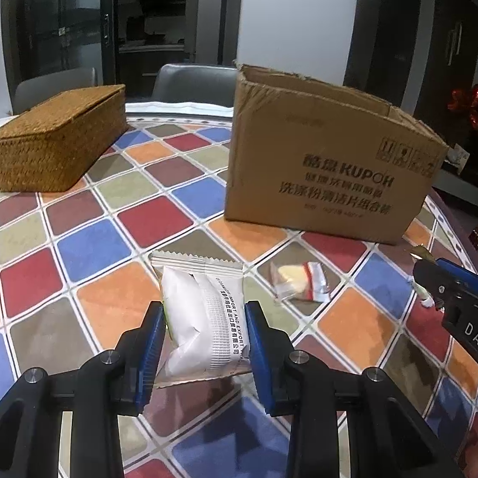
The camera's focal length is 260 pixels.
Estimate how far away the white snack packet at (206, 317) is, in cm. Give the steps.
Actual size ≈ 3.2 cm
Opposite edges: (166, 319), (244, 316)
Apparent size = sqrt((244 - 166)^2 + (319 - 316)^2) = 78 px
Depth = focal length * actual size / apparent size = 260 * 3.2 / 78 = 10.7 cm
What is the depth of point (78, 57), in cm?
122.8
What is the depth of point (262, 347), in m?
0.081
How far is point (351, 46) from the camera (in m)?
0.917
